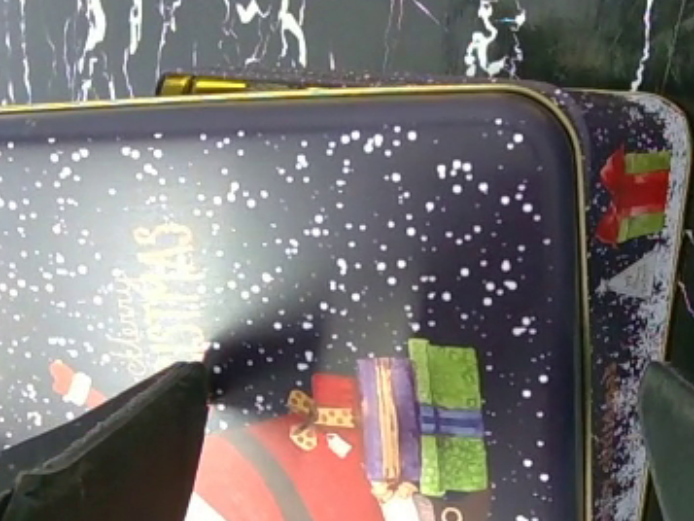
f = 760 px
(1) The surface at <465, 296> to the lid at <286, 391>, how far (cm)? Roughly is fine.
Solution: 4 cm
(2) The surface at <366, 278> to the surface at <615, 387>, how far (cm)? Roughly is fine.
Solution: 5 cm
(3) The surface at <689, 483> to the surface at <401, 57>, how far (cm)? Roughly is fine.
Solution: 17 cm
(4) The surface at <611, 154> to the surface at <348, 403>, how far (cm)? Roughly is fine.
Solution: 7 cm
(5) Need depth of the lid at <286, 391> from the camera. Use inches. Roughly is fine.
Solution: 6 in
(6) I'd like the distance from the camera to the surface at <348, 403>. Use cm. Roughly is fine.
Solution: 14 cm
